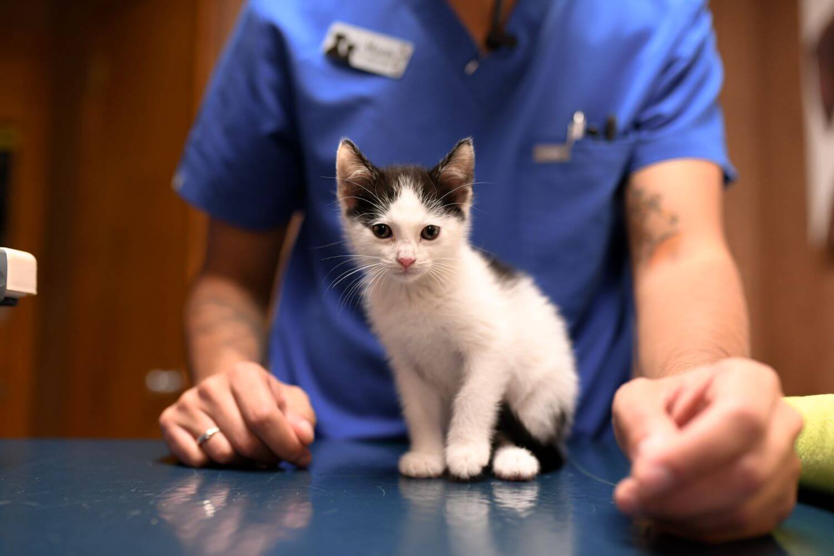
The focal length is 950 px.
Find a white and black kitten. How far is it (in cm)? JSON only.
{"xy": [456, 322], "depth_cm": 52.9}
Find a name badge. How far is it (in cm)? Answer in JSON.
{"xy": [367, 50], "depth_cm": 67.6}
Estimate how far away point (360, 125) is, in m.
0.685
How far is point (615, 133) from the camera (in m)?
0.676
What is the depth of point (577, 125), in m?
0.680
